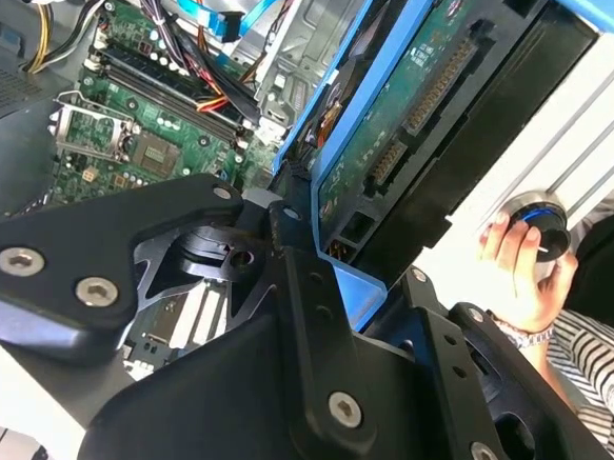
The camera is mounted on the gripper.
Input: What's the depth to the point at 56,126? Use meters. No need to be exact.
Output: 0.38
Input: How far from the camera would you say the point at 418,242 is? Use meters. No need to be exact.
Output: 0.12
Input: The point at 514,232 or the point at 100,444: which one is nearer the camera?
Output: point at 100,444
